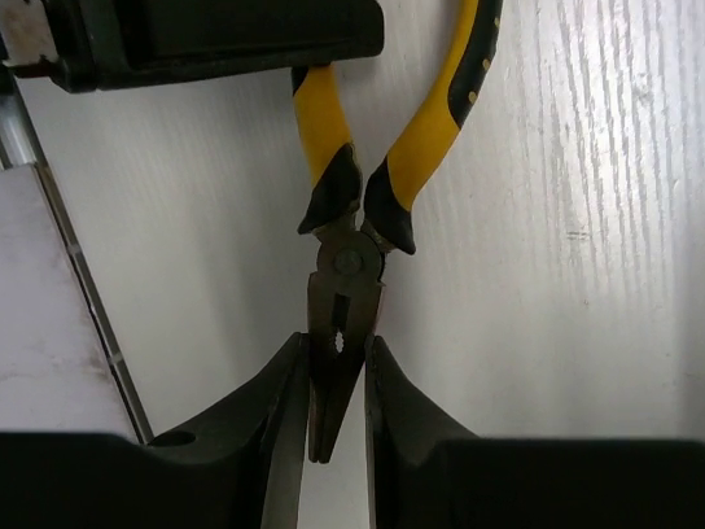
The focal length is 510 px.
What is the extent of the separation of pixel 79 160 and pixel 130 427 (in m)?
0.128

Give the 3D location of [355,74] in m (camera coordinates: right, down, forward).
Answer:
(0.001, -0.065, 0.178)

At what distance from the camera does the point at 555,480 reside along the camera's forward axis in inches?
1.22

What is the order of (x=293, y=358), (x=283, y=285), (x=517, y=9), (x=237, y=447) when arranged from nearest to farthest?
(x=237, y=447)
(x=293, y=358)
(x=517, y=9)
(x=283, y=285)

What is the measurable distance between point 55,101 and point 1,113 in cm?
2.7

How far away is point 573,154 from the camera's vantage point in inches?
6.68

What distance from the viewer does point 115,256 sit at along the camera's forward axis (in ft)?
0.725

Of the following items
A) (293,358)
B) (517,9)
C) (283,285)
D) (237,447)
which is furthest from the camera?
(283,285)

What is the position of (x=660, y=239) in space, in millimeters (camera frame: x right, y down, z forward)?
(105, -9, 171)

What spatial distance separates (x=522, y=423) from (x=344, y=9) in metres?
0.163

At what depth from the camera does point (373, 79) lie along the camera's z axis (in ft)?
0.581

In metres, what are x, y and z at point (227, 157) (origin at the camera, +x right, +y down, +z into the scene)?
(-0.048, -0.041, 0.197)

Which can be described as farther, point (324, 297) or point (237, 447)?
point (324, 297)

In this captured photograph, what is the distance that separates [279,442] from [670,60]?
0.162 metres

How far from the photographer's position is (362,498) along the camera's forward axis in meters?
0.231

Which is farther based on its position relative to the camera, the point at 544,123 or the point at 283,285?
the point at 283,285

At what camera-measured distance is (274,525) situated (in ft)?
0.236

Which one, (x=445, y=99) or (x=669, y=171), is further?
(x=669, y=171)

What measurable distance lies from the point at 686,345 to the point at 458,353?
0.082 metres

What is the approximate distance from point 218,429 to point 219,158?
0.140m

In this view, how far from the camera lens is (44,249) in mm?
226

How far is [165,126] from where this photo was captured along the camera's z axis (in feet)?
0.652

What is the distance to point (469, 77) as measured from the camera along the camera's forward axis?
0.458 feet
